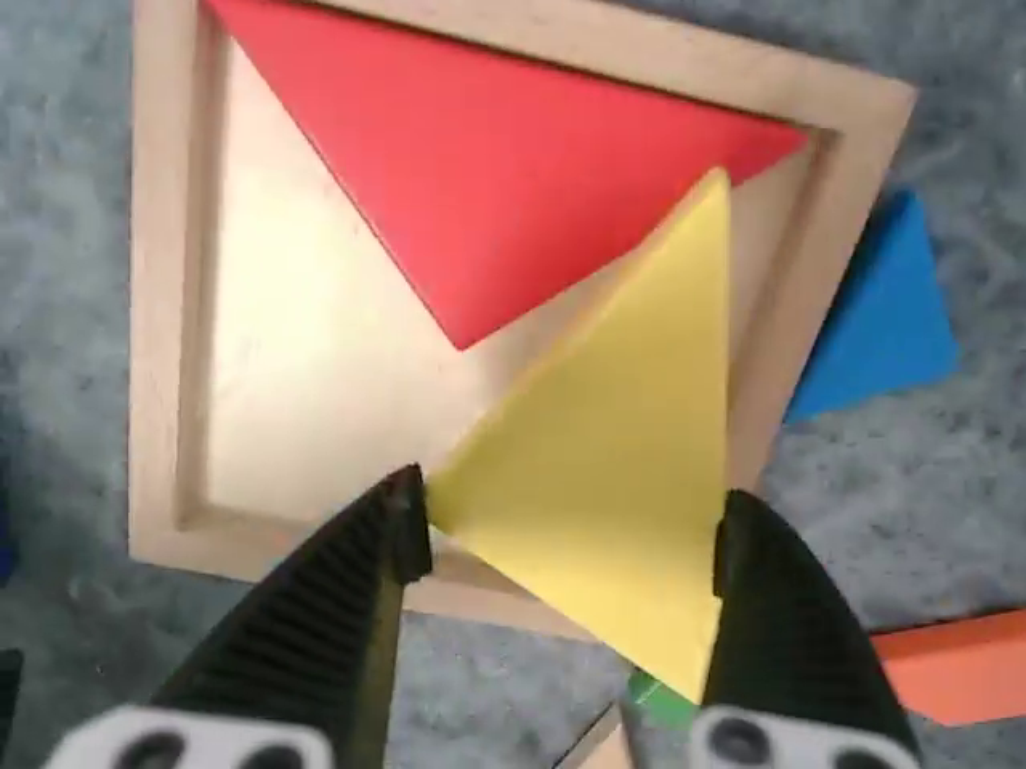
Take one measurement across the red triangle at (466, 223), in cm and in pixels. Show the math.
Actual size ≈ 4.7 cm
Edge pixels: (440, 325), (509, 56)
Size in pixels = √((509 − 440)² + (325 − 56)²) = 278 px
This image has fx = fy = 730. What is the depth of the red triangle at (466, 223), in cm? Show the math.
Distance from the camera = focal length × actual size / size in pixels = 730 × 4.7 / 278 = 12.3 cm
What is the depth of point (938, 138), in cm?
12.7
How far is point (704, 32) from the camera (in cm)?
11.4
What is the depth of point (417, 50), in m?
0.12
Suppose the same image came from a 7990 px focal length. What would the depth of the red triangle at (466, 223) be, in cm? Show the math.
Distance from the camera = focal length × actual size / size in pixels = 7990 × 4.7 / 278 = 135.1 cm
